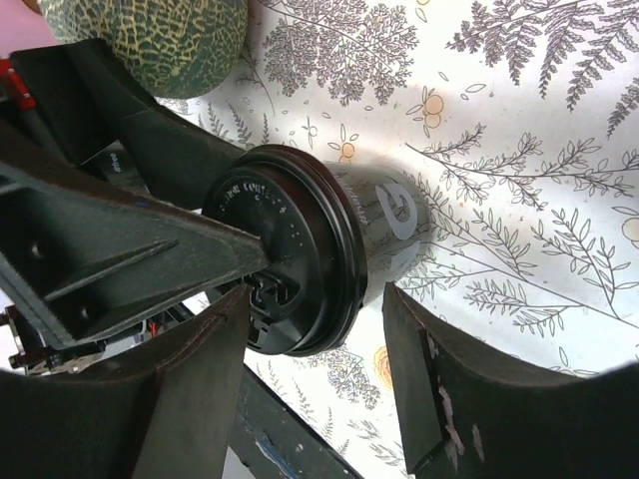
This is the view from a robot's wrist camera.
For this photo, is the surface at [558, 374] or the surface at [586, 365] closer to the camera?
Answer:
Looks like the surface at [558, 374].
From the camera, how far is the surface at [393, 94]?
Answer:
Close to 21.5 centimeters.
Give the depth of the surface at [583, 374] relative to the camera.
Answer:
Close to 18.1 centimeters.
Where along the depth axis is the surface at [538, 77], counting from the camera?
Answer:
That's 16.8 centimeters.
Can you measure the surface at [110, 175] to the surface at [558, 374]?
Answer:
Roughly 31.3 centimeters.
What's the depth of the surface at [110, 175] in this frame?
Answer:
I'd estimate 29.7 centimeters.
